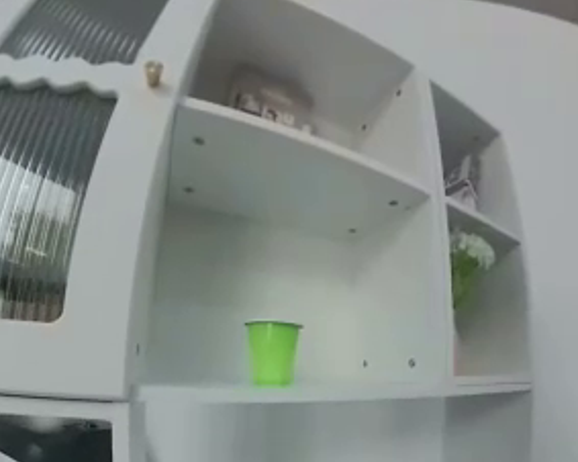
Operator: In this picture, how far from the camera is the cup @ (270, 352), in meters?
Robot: 0.338 meters
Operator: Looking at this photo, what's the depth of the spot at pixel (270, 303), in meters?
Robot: 0.563 meters
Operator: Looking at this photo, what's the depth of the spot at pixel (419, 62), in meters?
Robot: 0.631 meters
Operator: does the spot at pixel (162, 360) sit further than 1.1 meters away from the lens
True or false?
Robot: False
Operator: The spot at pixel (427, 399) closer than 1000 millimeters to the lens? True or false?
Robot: True
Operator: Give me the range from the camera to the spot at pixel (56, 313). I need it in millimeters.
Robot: 233 millimeters
